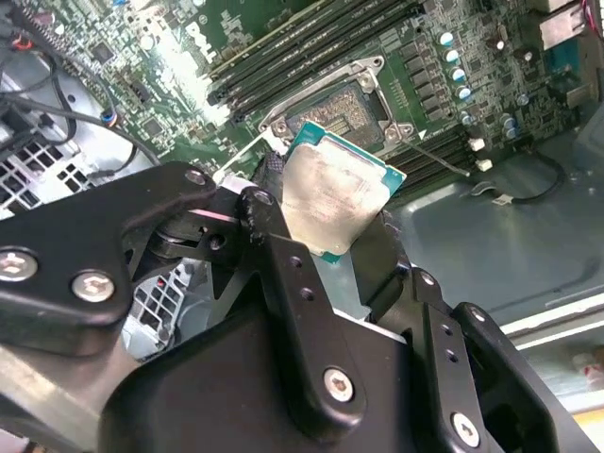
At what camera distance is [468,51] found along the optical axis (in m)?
0.25

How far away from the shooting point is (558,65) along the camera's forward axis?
0.25 metres

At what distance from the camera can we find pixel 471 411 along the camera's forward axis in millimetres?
72

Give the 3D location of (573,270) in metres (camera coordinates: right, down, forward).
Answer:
(0.149, 0.025, 0.203)

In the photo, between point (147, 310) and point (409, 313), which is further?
point (147, 310)

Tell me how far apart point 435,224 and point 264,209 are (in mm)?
219

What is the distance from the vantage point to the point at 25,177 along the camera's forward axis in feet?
0.88

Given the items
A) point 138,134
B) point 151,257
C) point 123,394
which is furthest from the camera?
point 138,134

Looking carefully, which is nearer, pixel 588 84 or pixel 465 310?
pixel 465 310

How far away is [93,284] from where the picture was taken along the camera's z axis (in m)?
0.06

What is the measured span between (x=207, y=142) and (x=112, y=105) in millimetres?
70

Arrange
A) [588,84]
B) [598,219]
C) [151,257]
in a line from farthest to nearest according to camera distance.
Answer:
[588,84] → [598,219] → [151,257]

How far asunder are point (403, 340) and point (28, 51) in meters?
0.30

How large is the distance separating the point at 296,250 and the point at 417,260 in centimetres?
20.2

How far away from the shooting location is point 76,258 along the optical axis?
0.208 feet

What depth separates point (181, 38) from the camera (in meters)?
0.25

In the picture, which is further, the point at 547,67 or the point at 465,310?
the point at 547,67

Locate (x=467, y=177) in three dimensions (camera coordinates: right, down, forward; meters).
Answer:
(0.137, -0.038, 0.305)

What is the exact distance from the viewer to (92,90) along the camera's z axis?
0.890ft

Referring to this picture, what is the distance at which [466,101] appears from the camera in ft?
0.89

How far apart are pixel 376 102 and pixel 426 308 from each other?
0.672 feet

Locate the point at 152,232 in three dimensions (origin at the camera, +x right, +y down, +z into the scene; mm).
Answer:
(-39, 2, 98)

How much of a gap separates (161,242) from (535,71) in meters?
0.28
